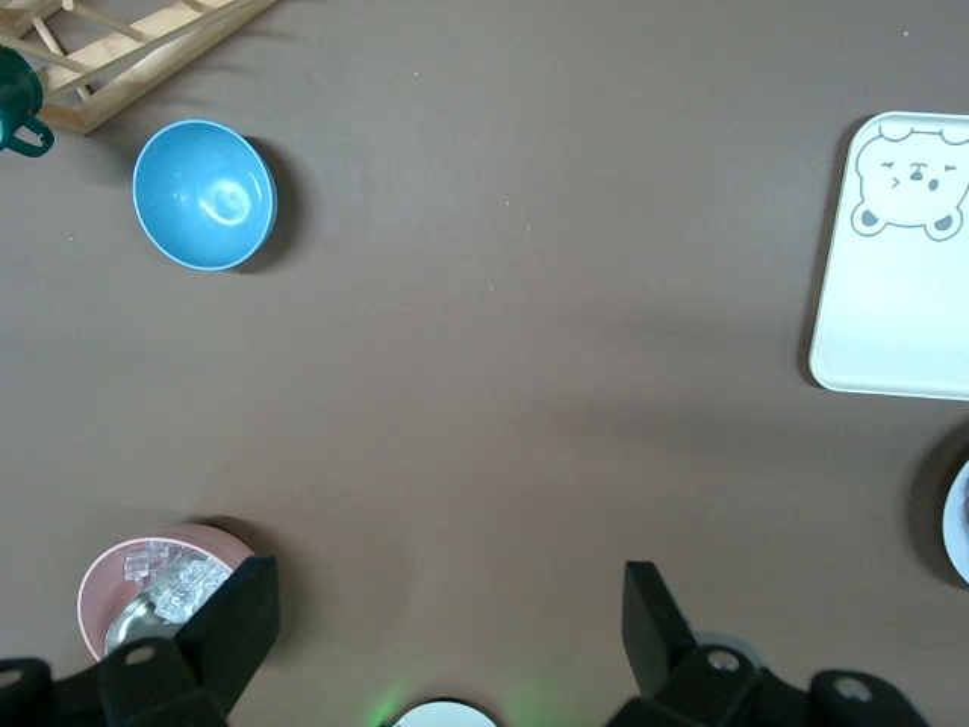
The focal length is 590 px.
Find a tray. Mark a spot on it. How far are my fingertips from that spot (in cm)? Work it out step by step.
Where the fingertips would meet: pixel (452, 592), depth ≈ 16.4 cm
Tray: pixel (894, 311), depth ≈ 58.3 cm
Ahead = object depth - fingertip depth = 58.3 - 16.4 = 41.9 cm
Right of the fingertips ≈ 41.6 cm
Down from the fingertips ≈ -12.1 cm
Distance = sqrt(ahead^2 + right^2 + down^2) = sqrt(41.9^2 + 41.6^2 + (-12.1)^2) = 60.3 cm
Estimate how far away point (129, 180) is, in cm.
59.8
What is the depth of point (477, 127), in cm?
56.9
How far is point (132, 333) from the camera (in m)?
0.63
